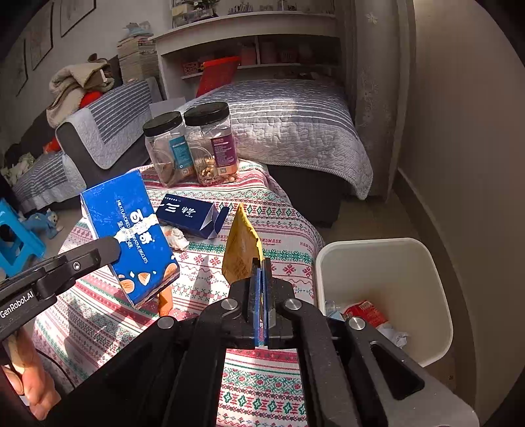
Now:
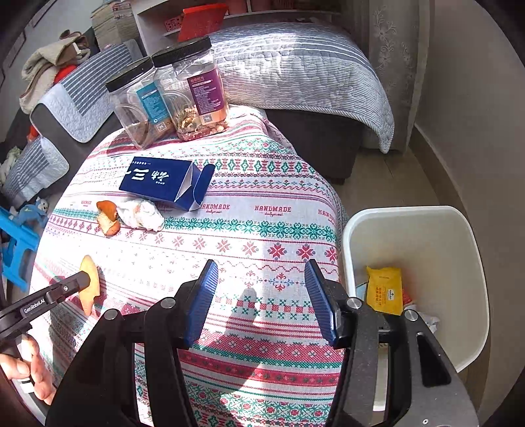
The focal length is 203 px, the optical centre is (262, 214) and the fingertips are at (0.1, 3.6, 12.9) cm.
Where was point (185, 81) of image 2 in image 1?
[209, 140]
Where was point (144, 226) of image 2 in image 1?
[173, 246]
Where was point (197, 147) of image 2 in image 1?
[214, 192]
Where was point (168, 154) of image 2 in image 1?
[190, 194]
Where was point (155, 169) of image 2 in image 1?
[184, 205]
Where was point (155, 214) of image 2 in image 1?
[182, 238]
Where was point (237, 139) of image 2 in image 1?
[244, 189]
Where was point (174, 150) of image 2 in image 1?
[195, 192]
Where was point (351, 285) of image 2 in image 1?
[321, 297]
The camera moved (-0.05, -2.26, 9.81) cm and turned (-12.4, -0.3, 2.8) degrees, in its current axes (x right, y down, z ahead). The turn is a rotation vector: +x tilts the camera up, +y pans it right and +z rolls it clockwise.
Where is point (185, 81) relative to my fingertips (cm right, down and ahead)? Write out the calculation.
Same point in image 1: (209, 140)
Lens distortion: too large to triangulate
Depth ≈ 22.5 cm
Right of the camera ≈ -10.8 cm
Down from the camera ≈ -18.8 cm
From the fingertips = (right, down, depth) - fingertips = (-10.8, -18.8, 22.5) - (0.1, 3.6, 12.9) = (-10.9, -22.4, 9.6) cm
Between the fingers? no
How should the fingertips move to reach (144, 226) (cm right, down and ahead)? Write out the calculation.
Same point in image 1: (173, 246)
Lens distortion: too large to triangulate
Depth ≈ 21.8 cm
Right of the camera ≈ -14.5 cm
Down from the camera ≈ 1.5 cm
From the fingertips = (right, down, depth) - fingertips = (-14.5, 1.5, 21.8) - (0.1, 3.6, 12.9) = (-14.6, -2.1, 8.9) cm
Between the fingers? no
